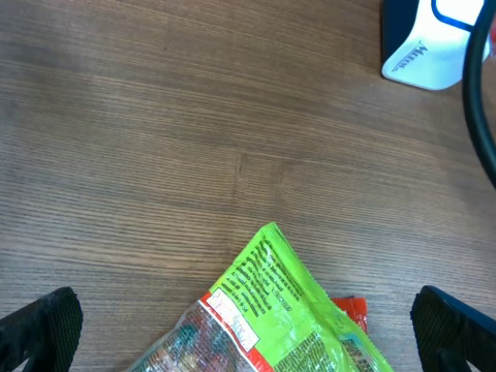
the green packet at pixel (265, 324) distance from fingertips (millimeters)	144
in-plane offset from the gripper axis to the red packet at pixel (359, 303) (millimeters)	90 to the right; 133 down
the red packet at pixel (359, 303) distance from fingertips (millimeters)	208
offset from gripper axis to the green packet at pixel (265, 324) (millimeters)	11 to the right; 111 down
